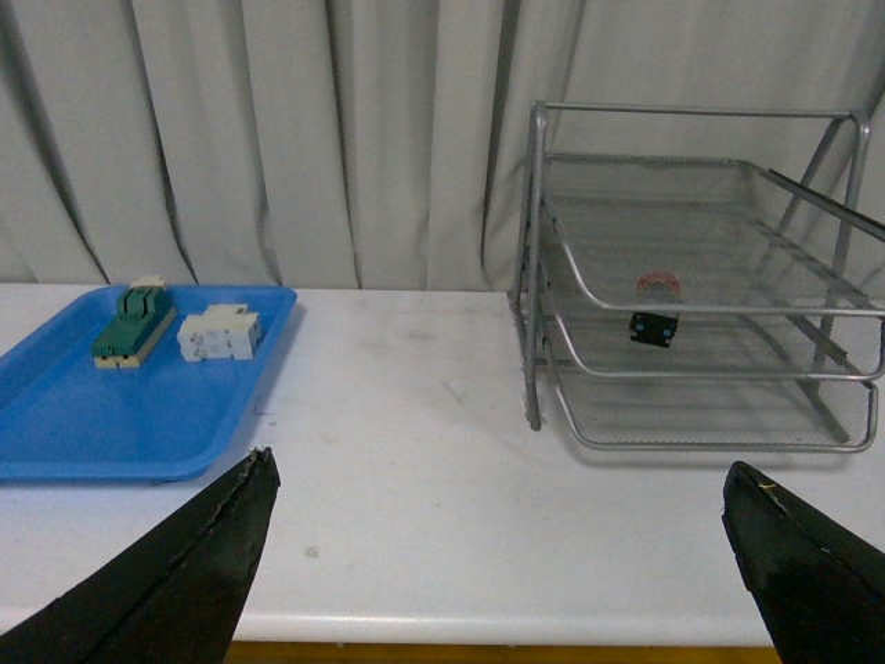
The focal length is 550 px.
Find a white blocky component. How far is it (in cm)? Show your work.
Location: (219, 334)
Edges: (177, 334), (260, 331)
Size in the image = √((260 − 177)² + (334 − 331)²) = 83 px
Real size ≈ 8.5 cm
Distance = focal length × real size ÷ size in the image = 550 × 8.5 ÷ 83 = 56.3 cm
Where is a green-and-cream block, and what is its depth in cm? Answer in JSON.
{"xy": [133, 323], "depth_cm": 60.9}
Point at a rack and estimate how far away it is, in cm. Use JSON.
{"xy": [533, 264], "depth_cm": 50.4}
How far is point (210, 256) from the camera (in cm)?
71.4
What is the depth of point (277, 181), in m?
0.65
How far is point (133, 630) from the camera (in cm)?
6.3
